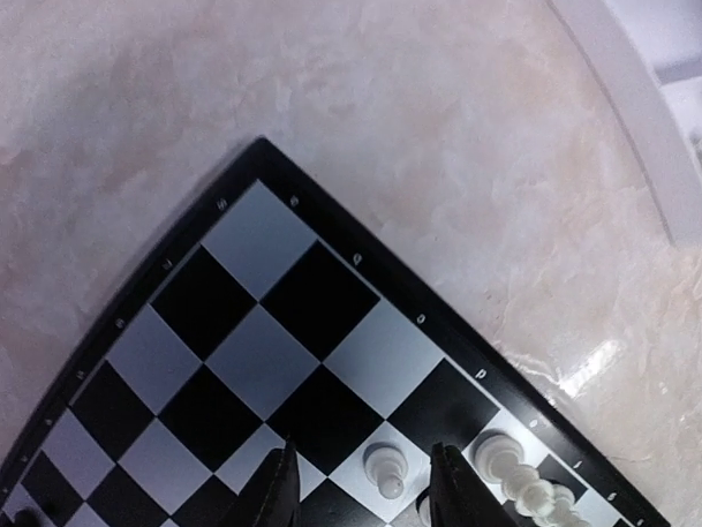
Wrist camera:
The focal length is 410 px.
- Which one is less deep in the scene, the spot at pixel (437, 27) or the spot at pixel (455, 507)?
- The spot at pixel (455, 507)
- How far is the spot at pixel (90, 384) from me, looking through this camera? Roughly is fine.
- About 0.14 m
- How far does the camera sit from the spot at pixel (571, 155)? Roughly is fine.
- About 0.17 m
